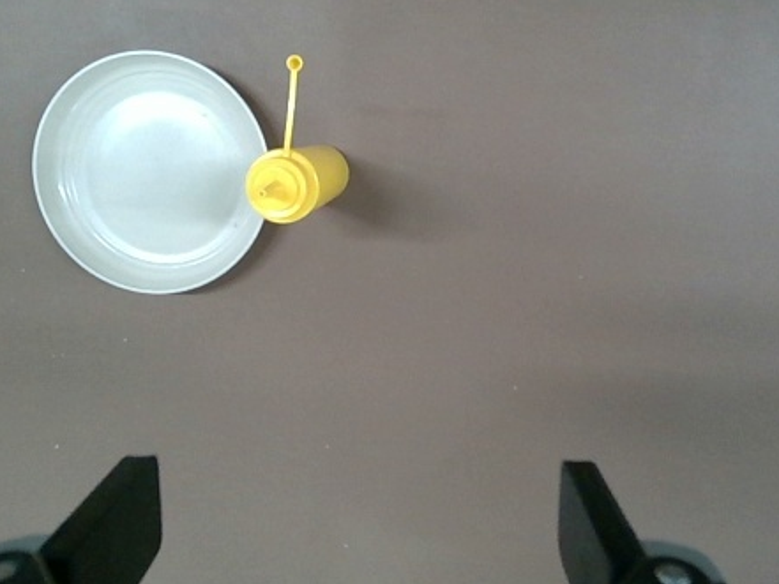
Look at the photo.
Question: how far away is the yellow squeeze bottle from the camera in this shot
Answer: Somewhere near 424 mm.

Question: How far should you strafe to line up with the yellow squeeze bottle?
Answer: Probably 61 mm left.

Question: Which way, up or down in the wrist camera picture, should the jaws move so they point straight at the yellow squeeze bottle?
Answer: Nudge it up.

